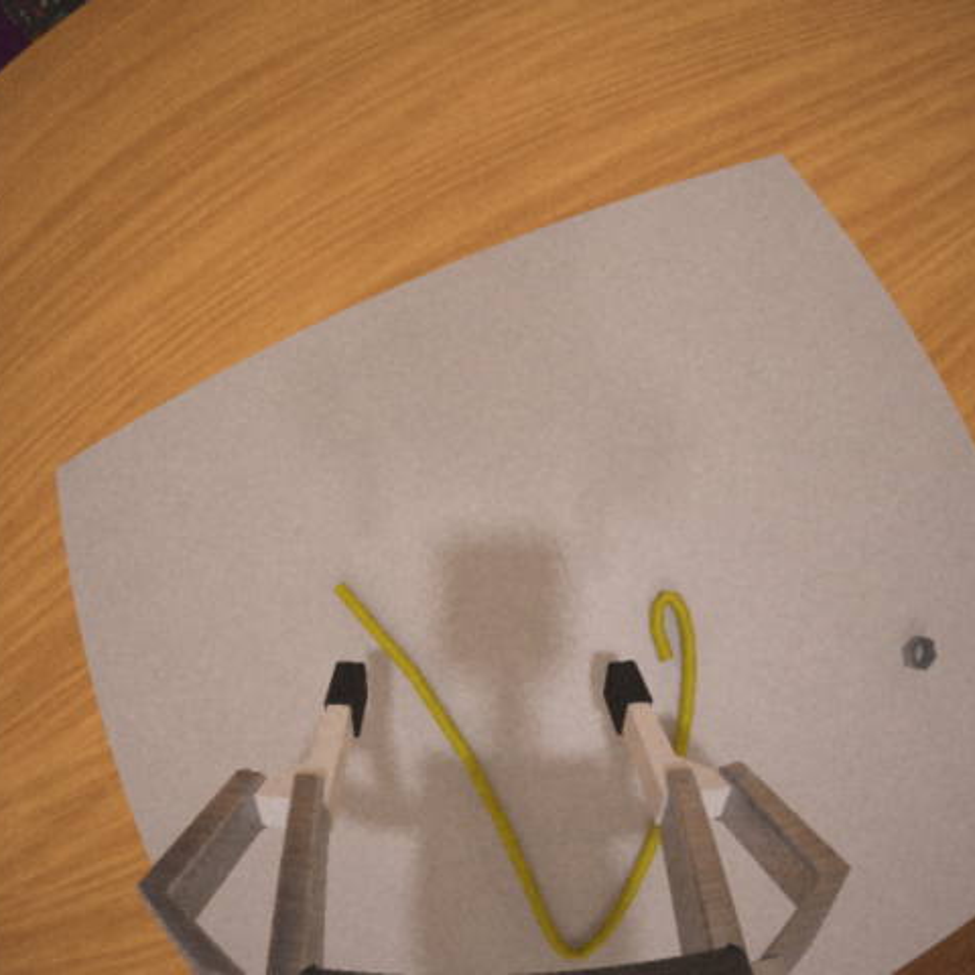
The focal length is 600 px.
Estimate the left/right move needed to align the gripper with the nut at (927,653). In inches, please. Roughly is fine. Right: 7 in
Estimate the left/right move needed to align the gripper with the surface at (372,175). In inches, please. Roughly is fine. Left: 2 in
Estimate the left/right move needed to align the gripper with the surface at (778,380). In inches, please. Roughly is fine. Right: 5 in
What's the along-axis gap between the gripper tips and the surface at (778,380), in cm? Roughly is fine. 8 cm
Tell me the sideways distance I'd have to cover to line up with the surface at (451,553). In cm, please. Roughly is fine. Left: 1 cm
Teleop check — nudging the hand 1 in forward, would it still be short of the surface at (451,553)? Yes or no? Yes
